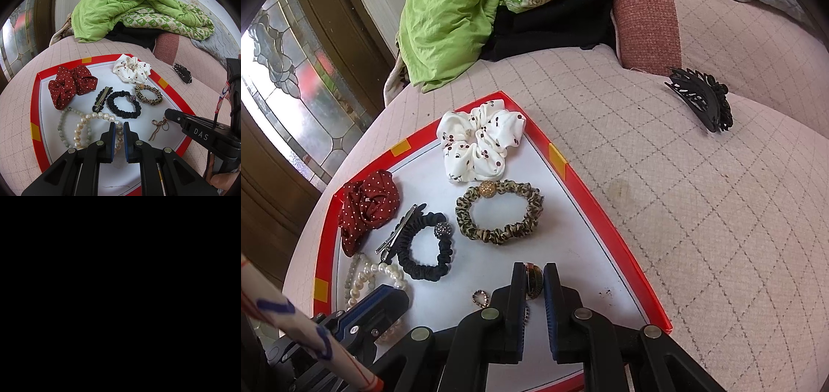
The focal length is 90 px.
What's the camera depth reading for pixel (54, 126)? Its depth is about 11.4 centimetres.
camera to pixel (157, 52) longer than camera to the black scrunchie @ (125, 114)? Yes.
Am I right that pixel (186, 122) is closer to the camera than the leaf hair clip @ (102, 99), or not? Yes.
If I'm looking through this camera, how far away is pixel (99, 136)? 11.9 centimetres, roughly.
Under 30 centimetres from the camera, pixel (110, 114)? Yes.
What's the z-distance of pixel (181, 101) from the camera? Looks like 17.3 centimetres.
